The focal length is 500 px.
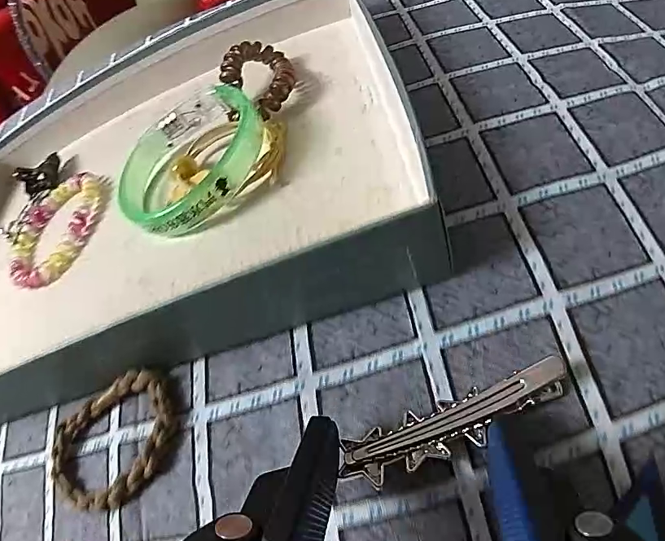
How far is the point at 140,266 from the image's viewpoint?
204 millimetres

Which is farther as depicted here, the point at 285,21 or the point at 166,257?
the point at 285,21

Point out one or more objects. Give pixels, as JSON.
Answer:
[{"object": "brown coiled hair tie", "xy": [259, 70]}]

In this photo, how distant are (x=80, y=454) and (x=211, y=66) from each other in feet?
0.769

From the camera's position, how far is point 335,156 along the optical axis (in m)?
0.204

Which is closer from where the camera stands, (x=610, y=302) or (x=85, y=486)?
(x=610, y=302)

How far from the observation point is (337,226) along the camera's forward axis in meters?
0.181

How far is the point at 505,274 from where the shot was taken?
14.9 centimetres

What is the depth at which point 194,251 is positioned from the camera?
19.7 cm

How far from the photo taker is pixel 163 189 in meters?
0.229

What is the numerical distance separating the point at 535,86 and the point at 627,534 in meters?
0.185

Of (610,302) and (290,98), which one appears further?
(290,98)

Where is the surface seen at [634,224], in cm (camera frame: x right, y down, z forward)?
(9.8, -1.7, 14.3)

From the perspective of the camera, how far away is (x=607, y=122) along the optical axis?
17.1 cm

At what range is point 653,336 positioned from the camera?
0.120 meters

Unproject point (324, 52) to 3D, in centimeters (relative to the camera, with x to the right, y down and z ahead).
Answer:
(-0.8, -12.1, 26.1)

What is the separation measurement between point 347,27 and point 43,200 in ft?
0.673

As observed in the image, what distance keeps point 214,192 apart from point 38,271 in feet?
0.369
